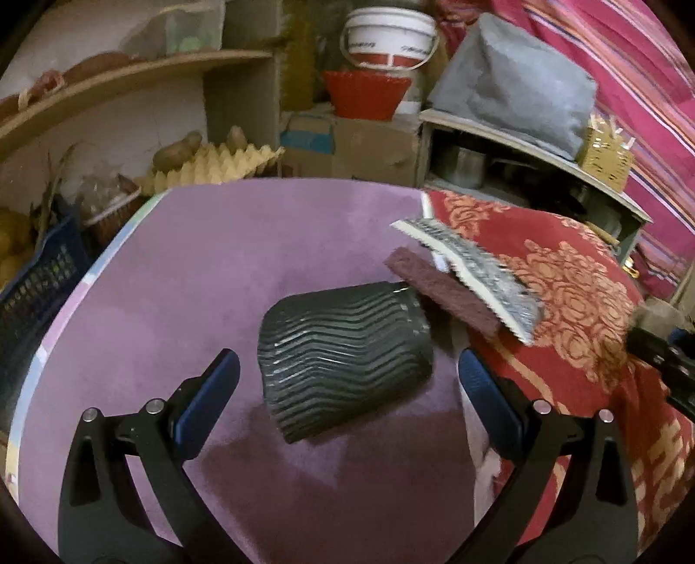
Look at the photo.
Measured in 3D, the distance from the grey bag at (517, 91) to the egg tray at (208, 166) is 802 mm.
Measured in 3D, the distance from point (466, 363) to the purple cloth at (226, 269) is 183 mm.
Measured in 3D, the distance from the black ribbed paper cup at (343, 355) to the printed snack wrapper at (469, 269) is 67 mm.
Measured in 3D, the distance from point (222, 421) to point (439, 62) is 1015 mm.
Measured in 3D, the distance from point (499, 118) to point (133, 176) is 975 mm.
